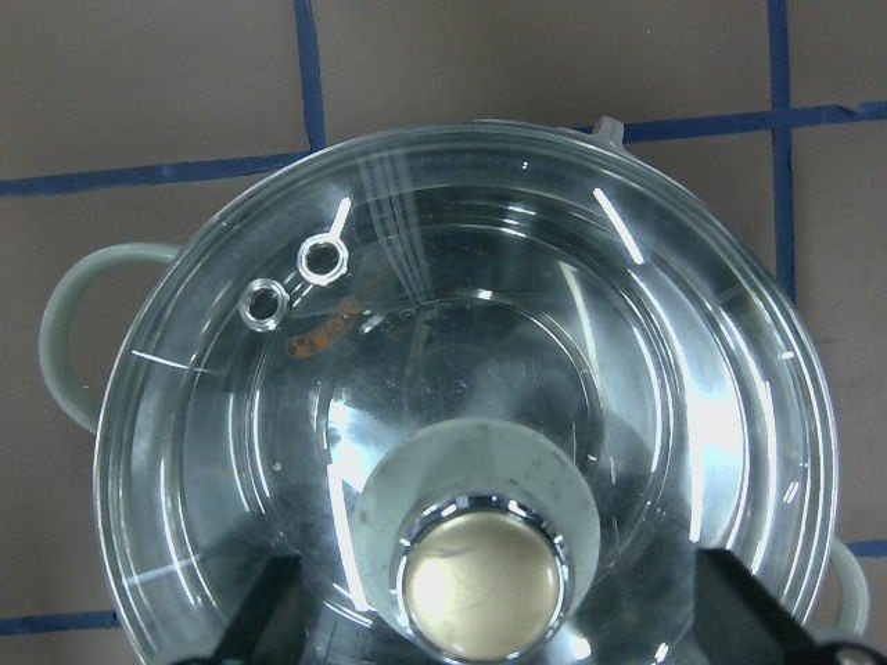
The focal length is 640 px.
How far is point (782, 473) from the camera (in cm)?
22.0
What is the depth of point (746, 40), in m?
0.329
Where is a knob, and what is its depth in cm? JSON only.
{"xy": [480, 572], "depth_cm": 15.2}
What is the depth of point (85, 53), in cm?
32.7
